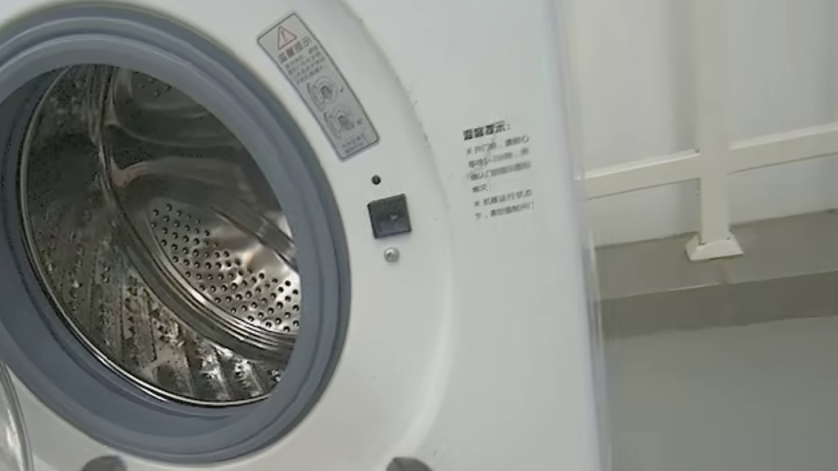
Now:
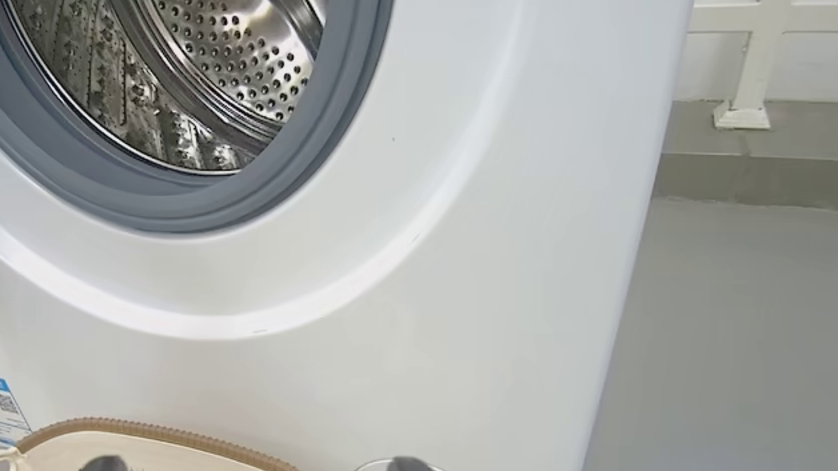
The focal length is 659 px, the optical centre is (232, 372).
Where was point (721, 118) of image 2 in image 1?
[694, 252]
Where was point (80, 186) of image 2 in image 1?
[125, 431]
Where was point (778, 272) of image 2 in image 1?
[785, 389]
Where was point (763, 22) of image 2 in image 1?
[708, 168]
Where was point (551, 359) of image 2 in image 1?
out of view
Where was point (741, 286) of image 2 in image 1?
[751, 408]
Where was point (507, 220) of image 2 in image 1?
[479, 432]
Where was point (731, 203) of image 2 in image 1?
[726, 327]
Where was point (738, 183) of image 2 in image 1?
[727, 308]
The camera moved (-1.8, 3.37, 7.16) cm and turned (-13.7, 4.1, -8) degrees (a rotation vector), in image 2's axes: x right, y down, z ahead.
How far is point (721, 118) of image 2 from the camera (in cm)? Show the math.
Match in image 1: (694, 252)
Lens distortion: too large to triangulate
Estimated depth: about 86.4 cm
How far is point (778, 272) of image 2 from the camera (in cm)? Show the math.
Match in image 1: (785, 389)
Lens distortion: too large to triangulate
Estimated depth: about 74.2 cm
